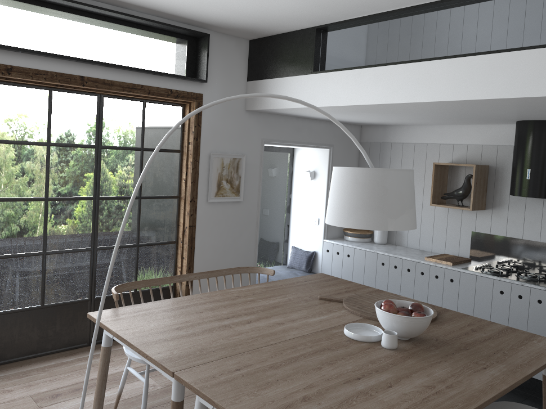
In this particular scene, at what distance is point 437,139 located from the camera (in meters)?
5.52

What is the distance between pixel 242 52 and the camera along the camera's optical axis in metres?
4.83

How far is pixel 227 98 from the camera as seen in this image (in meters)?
2.45

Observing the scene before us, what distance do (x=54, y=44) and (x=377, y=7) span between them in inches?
97.3

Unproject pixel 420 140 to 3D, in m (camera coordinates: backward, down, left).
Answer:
(-5.68, -0.73, -1.66)

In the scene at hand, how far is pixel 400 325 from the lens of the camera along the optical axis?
8.85 feet

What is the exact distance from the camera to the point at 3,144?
3582 millimetres

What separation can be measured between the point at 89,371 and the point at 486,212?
4123 mm

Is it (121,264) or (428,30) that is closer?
(428,30)

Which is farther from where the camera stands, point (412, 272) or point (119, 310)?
point (412, 272)

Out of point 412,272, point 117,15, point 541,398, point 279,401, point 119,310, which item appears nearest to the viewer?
point 279,401

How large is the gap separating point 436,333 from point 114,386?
2.24 m

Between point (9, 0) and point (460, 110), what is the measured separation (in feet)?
11.5

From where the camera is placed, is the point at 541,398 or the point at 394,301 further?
the point at 541,398

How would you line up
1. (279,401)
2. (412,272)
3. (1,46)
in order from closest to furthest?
(279,401), (1,46), (412,272)

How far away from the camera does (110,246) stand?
427 cm

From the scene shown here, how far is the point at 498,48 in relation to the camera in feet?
10.6

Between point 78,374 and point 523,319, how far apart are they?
3.65m

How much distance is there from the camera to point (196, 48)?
4591 mm

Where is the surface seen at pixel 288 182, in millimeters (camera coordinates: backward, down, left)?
(-6307, -279, -193)

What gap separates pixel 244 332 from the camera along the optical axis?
2.72 meters

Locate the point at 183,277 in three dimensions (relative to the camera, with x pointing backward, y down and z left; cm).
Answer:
(-363, 53, 65)

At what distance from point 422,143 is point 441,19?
2301 millimetres
